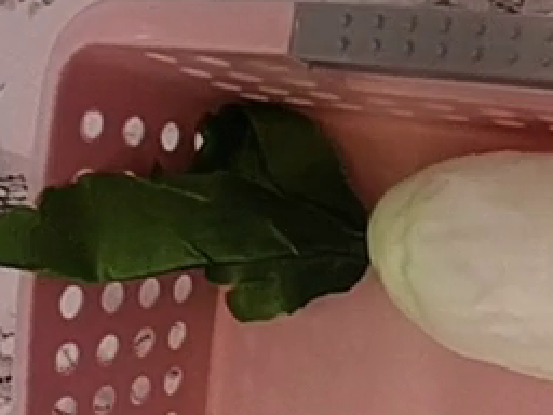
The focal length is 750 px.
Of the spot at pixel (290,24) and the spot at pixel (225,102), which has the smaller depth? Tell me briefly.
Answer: The nearer one is the spot at pixel (290,24).
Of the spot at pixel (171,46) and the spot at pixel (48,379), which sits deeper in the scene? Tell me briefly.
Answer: The spot at pixel (48,379) is the farther one.
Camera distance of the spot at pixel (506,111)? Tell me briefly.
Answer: Around 0.160 meters.
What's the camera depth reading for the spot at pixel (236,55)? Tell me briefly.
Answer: Approximately 0.151 meters.
